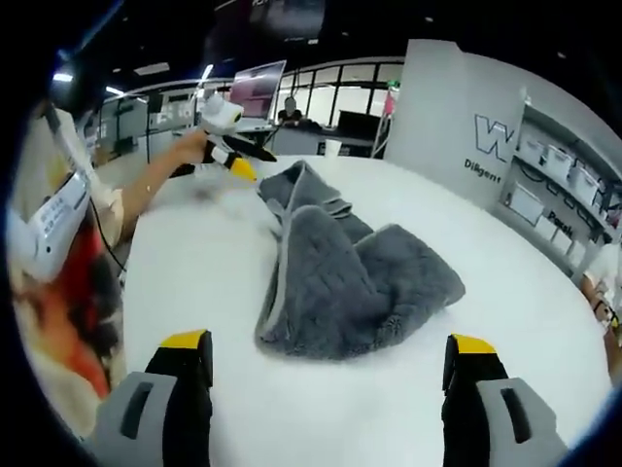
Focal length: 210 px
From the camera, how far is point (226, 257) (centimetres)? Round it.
25
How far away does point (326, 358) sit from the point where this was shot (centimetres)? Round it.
16
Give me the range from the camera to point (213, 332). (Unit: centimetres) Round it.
16
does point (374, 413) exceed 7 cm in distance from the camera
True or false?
true
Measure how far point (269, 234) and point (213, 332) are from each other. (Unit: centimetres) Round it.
18
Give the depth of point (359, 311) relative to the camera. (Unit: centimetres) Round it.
19
